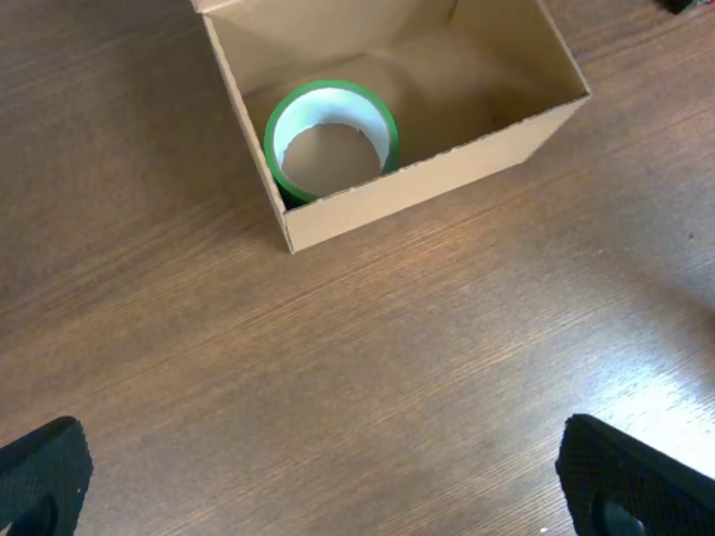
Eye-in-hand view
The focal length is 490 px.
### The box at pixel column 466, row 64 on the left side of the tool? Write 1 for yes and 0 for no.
0

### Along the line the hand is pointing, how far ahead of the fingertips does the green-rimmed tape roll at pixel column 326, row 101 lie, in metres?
0.286

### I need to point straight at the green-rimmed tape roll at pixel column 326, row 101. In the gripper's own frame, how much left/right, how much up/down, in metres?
0.002 left, 0.028 up

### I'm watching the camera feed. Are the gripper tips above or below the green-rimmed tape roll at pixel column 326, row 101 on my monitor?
below

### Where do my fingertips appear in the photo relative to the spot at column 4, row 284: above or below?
below

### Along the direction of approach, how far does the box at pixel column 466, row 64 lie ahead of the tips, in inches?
13.8

